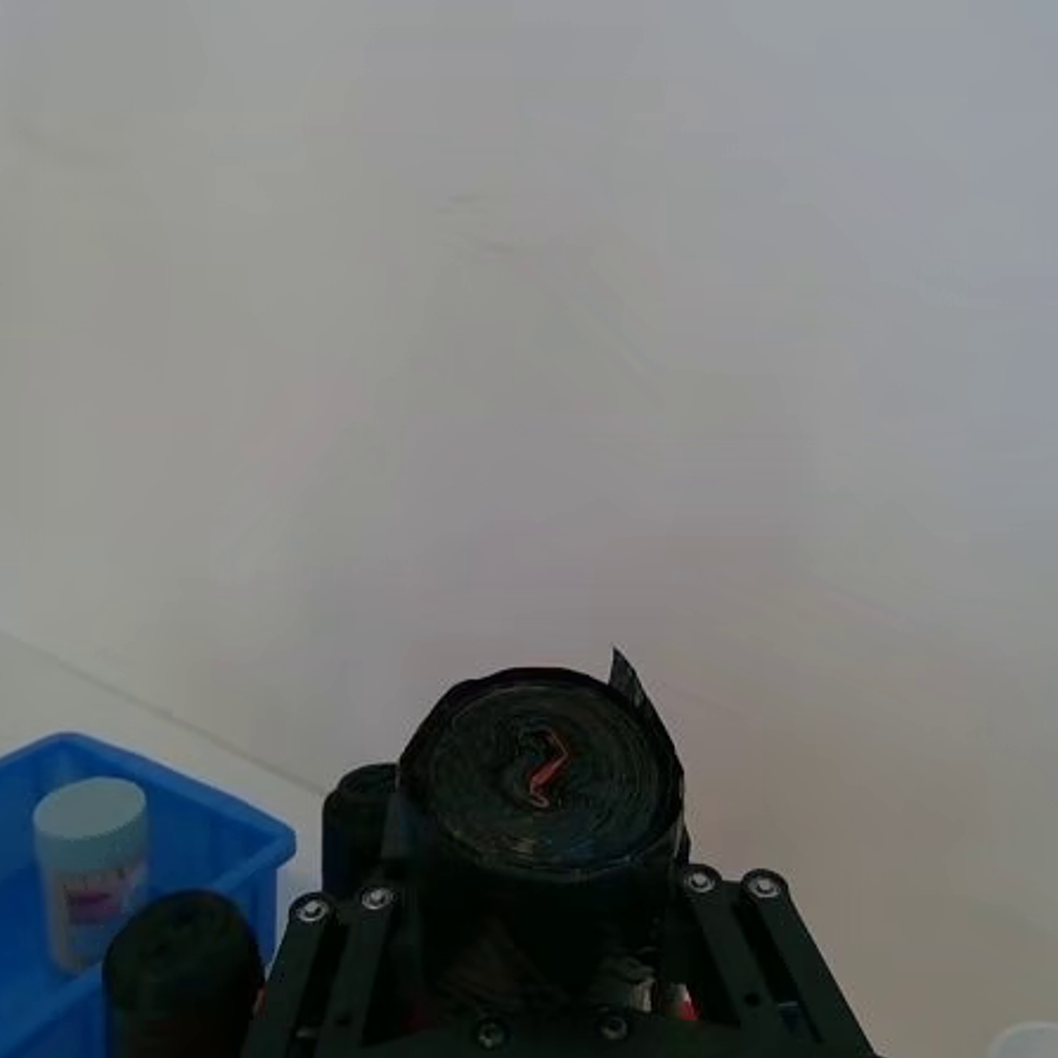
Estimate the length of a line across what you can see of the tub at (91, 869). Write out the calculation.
Actual size ≈ 4.5 cm
Edge pixels: (41, 875), (145, 875)
Size in the image = 145 - 41 = 104 px
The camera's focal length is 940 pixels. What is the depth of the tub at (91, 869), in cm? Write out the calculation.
Depth = focal length * actual size / size in the image = 940 * 4.5 / 104 = 40.7 cm
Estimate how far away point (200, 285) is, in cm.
56.7
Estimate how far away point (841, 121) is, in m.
0.354
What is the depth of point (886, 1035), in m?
0.429
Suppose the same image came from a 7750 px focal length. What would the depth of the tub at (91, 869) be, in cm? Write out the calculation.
Depth = focal length * actual size / size in the image = 7750 * 4.5 / 104 = 335.3 cm
